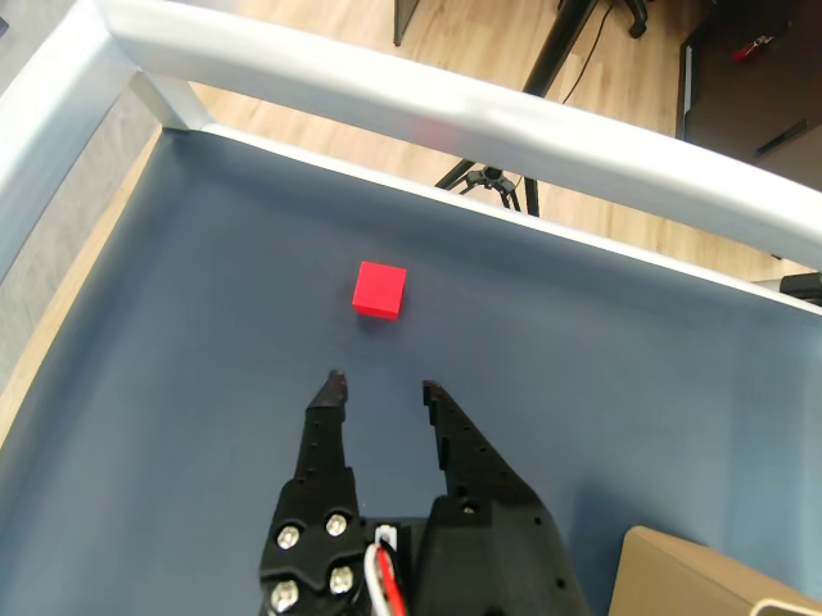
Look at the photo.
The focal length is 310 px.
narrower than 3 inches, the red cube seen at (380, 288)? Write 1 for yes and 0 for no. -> 1
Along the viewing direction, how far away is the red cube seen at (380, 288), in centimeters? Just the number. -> 21.1
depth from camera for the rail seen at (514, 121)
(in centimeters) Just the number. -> 16.0
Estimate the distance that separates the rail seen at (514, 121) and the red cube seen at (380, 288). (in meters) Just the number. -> 0.120
